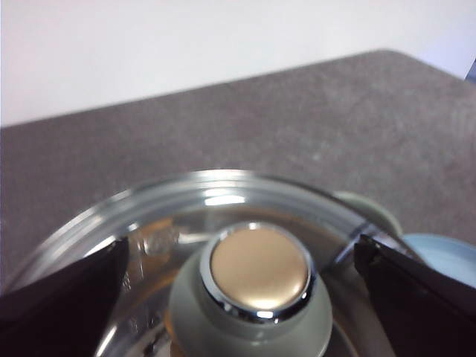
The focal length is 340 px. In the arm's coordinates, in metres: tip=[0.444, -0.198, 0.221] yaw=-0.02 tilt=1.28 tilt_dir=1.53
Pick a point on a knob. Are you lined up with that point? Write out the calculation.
Knob: pixel (253, 294)
Spot straight below the gripper: (241, 263)
Gap right in the image ≈ 0.004 m
Gap up in the image ≈ -0.014 m
Image right, in the arm's axes = (cos(yaw), sin(yaw)) = (cos(-0.02), sin(-0.02)) = (1.000, -0.020)
Image up, in the arm's axes = (-sin(yaw), cos(yaw)) = (0.020, 1.000)
Move = gap right × image right + gap up × image up = 0.004 × (1.000, -0.020) + (-0.014) × (0.020, 1.000) = (0.004, -0.014) m
Target = tip + move = (0.444, -0.198) + (0.004, -0.014) = (0.448, -0.212) m
Distance to move = √(0.004² + (-0.014)²) = 0.015 m
Lined up (within 0.02 m)? 0.015 < 0.02, so yes
